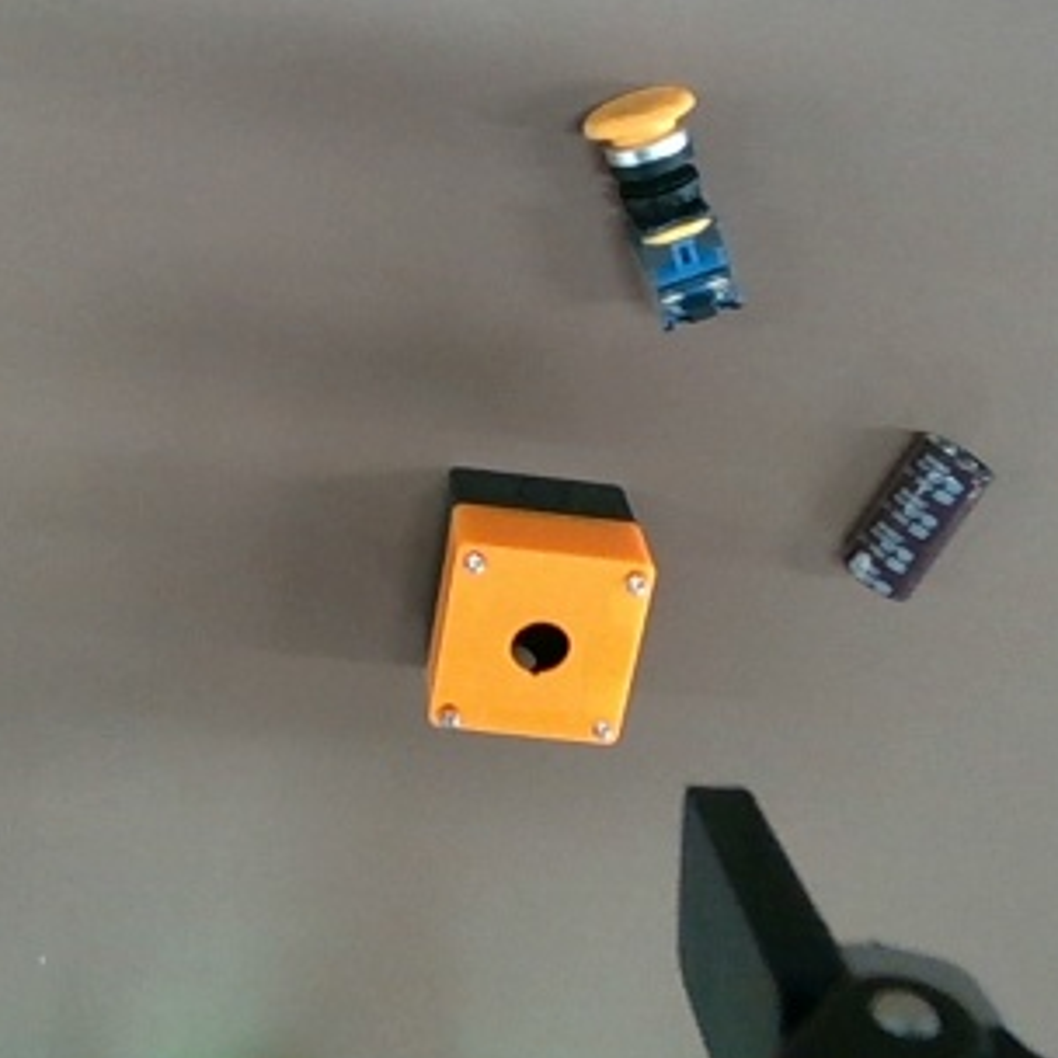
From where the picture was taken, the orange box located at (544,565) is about 481 mm away.
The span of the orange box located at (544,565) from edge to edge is 74 mm.
